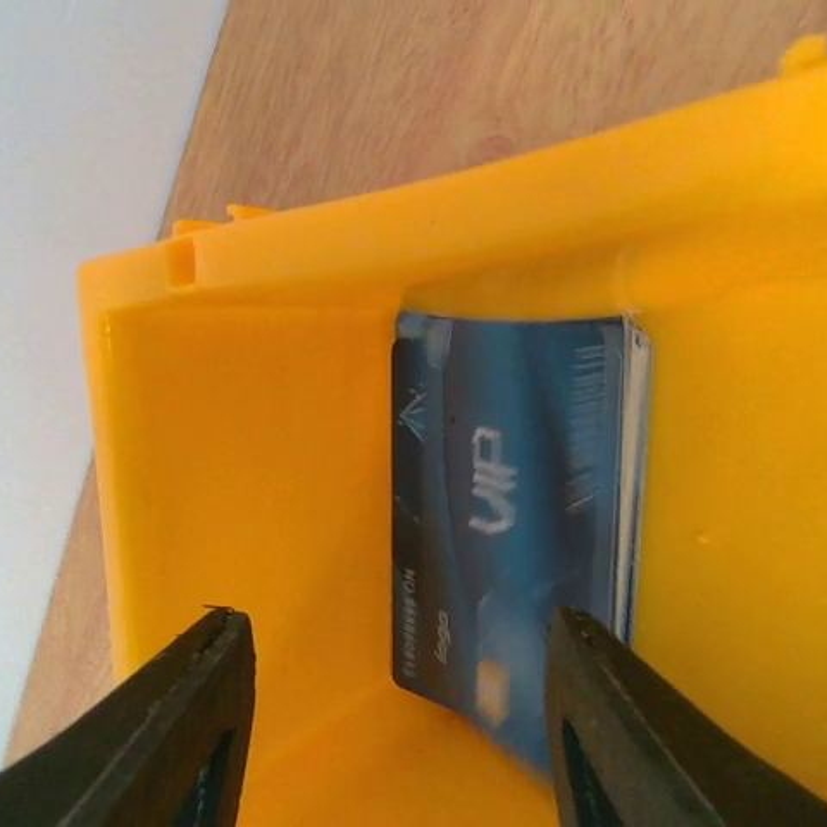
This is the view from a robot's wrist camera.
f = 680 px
The fingertips would come level with the blue VIP card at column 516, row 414 after a forward move of 5.0 cm.
Horizontally, the blue VIP card is offset from the gripper to the right.
